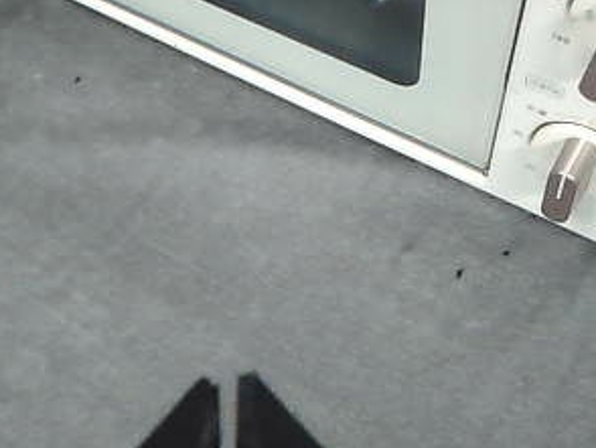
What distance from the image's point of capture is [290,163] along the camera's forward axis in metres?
0.435

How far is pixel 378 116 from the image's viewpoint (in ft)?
1.311

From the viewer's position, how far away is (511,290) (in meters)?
0.399

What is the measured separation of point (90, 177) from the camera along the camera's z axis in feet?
1.437

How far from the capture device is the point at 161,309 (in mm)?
404

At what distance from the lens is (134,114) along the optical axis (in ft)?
1.490

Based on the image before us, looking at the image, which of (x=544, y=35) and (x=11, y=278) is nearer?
(x=544, y=35)

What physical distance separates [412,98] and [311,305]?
0.100 meters

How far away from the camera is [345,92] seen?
0.400 metres

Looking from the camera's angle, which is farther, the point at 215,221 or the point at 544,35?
the point at 215,221

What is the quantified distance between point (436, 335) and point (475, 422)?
3.9cm

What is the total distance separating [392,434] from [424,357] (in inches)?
1.39

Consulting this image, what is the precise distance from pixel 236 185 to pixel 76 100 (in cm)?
10.1

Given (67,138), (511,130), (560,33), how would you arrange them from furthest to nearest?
(67,138) > (511,130) > (560,33)

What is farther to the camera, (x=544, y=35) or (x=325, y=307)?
(x=325, y=307)

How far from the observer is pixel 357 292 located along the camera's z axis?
15.85 inches

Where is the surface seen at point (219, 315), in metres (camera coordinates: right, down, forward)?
(-0.034, 0.040, 0.401)

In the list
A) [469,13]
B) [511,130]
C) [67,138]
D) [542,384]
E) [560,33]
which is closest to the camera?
[560,33]

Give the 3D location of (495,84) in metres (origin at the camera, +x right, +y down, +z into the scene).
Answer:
(0.070, -0.050, 0.332)

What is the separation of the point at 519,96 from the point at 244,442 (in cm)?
24.8

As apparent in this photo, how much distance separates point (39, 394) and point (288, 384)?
4.22 inches

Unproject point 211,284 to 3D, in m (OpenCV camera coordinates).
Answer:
(-0.039, 0.027, 0.408)

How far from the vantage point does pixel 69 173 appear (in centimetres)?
44.0
